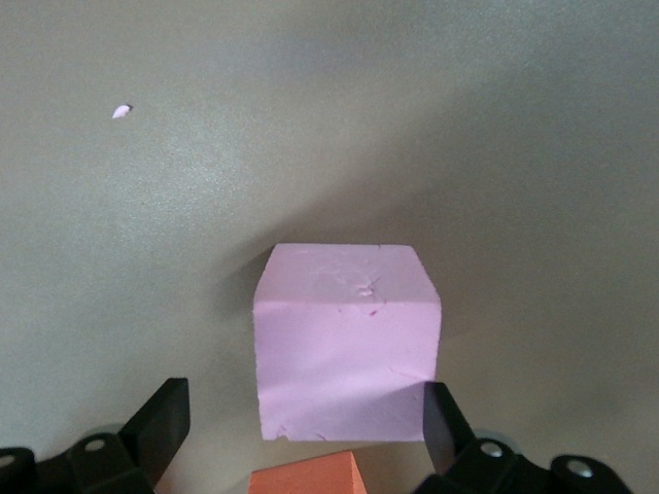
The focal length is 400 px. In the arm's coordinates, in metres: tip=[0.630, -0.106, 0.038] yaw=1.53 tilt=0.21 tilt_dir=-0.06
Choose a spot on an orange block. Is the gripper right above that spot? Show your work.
Orange block: pixel (333, 473)
Going straight down, the gripper lands at: (307, 402)
Gap right in the picture ≈ 0.009 m
Gap up in the picture ≈ -0.075 m
Picture right, in the arm's axes = (cos(yaw), sin(yaw)) = (cos(1.53), sin(1.53)) = (0.041, 0.999)
Picture up, in the arm's axes = (-sin(yaw), cos(yaw)) = (-0.999, 0.041)
Move = gap right × picture right + gap up × picture up = 0.009 × (0.041, 0.999) + (-0.075) × (-0.999, 0.041) = (0.075, 0.006) m
Goal = tip + move = (0.630, -0.106) + (0.075, 0.006) = (0.705, -0.100) m
Distance to move = √(0.075² + 0.006²) = 0.075 m
Lined up (within 0.02 m)? 0.075 ≥ 0.02, so no
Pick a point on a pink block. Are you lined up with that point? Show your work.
Pink block: pixel (348, 314)
Going straight down, the gripper lands at: (307, 402)
Gap right in the picture ≈ 0.017 m
Gap up in the picture ≈ 0.048 m
Picture right, in the arm's axes = (cos(yaw), sin(yaw)) = (cos(1.53), sin(1.53)) = (0.041, 0.999)
Picture up, in the arm's axes = (-sin(yaw), cos(yaw)) = (-0.999, 0.041)
Move = gap right × picture right + gap up × picture up = 0.017 × (0.041, 0.999) + 0.048 × (-0.999, 0.041) = (-0.047, 0.019) m
Goal = tip + move = (0.630, -0.106) + (-0.047, 0.019) = (0.583, -0.087) m
Distance to move = √((-0.047)² + 0.019²) = 0.051 m
Lined up (within 0.02 m)? 0.051 ≥ 0.02, so no
